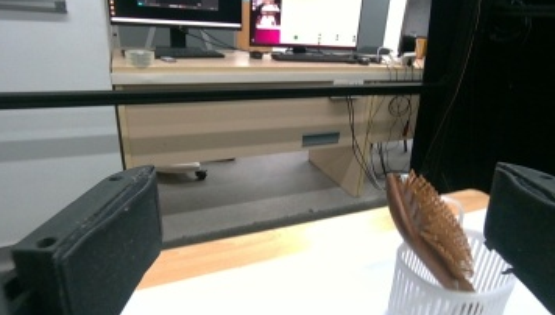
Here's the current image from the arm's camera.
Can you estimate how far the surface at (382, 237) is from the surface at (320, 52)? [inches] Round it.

59 inches.

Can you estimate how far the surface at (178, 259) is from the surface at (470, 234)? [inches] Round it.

16 inches.

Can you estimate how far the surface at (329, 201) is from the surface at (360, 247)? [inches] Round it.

54 inches.

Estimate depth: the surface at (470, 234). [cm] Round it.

41 centimeters.

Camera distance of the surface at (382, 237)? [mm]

548 millimeters.

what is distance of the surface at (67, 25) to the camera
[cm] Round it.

112 centimeters.

